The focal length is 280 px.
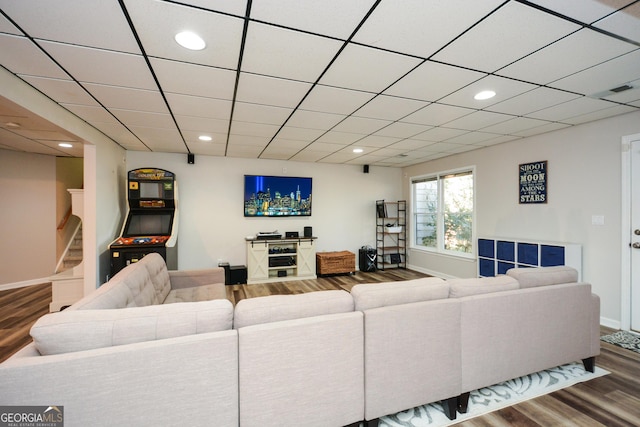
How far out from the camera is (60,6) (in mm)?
1497

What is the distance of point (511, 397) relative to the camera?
205cm

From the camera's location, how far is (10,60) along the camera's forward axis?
2.06 m

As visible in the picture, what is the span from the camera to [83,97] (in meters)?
2.72

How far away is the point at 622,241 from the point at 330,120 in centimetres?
371

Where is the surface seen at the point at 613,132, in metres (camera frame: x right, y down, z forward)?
(3.53, -0.97, 3.33)

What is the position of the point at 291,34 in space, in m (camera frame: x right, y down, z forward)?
(-0.18, -1.13, 1.75)

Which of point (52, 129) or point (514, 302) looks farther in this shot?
point (52, 129)

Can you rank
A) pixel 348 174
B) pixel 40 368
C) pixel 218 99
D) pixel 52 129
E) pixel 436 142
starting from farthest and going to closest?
pixel 348 174 → pixel 436 142 → pixel 52 129 → pixel 218 99 → pixel 40 368

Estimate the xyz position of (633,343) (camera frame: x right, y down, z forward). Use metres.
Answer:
(3.26, 1.35, 2.88)

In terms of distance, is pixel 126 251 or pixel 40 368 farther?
pixel 126 251

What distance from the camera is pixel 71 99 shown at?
278 cm

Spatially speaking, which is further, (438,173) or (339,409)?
(438,173)

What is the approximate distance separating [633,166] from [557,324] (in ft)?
7.87

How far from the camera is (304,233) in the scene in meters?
5.96

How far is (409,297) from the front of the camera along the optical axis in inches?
72.0

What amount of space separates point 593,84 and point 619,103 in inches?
33.1

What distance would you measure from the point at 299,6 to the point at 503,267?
14.9 ft

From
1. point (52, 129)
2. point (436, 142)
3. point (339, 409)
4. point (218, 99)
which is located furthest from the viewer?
point (436, 142)

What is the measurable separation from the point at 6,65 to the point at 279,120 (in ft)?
7.55

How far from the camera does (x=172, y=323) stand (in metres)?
1.39

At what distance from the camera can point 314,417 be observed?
1.52m

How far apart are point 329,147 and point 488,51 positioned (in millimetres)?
3055
